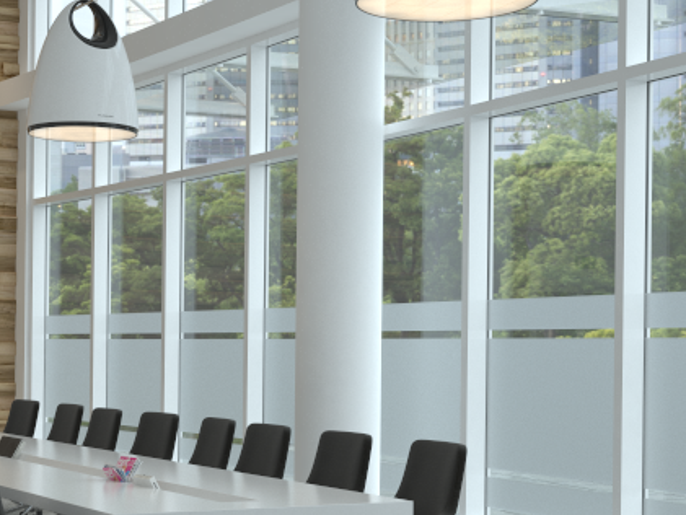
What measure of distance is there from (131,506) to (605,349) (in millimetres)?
4386

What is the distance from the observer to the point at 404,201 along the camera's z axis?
11.6 metres

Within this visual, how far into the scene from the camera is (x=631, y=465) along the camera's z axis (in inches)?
364

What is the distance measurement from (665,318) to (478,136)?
2.23m

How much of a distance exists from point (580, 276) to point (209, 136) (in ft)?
17.8

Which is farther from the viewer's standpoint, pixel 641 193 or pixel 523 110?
pixel 523 110

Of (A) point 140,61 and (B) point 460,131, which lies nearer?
(B) point 460,131

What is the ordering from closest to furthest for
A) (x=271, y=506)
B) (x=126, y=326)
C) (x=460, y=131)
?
(x=271, y=506) < (x=460, y=131) < (x=126, y=326)

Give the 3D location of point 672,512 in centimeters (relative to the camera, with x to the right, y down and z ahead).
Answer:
(199, 156, 904)

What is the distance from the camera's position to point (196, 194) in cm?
1445

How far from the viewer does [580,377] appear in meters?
9.81

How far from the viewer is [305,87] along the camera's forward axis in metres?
11.2

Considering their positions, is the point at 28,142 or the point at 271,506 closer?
the point at 271,506

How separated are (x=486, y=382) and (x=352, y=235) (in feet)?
4.85

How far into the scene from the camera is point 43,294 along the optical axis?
17105 mm

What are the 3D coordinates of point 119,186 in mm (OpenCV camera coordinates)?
(-2390, -765, 15422)

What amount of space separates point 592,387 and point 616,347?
0.51 metres

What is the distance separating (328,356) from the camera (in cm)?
1093

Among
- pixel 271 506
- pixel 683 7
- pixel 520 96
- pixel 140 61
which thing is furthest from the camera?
pixel 140 61

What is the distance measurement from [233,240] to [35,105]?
131 inches

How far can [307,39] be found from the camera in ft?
36.7

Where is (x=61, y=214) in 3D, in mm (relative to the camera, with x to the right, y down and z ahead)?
(-3319, -518, 16872)

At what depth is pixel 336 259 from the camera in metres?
11.0
